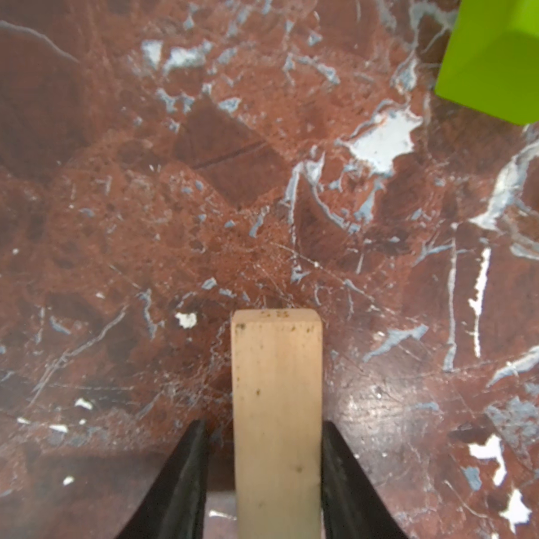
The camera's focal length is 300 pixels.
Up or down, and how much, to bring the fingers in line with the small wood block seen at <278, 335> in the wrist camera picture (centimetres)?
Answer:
It's 3.9 centimeters up.
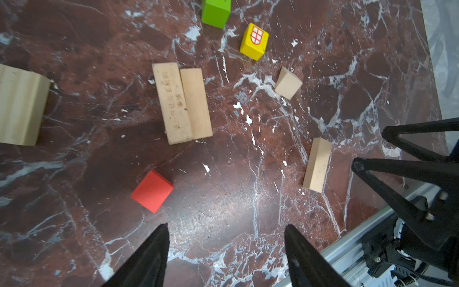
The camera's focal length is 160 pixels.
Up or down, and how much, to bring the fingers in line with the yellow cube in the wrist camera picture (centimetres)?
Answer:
It's 10.1 centimeters up.
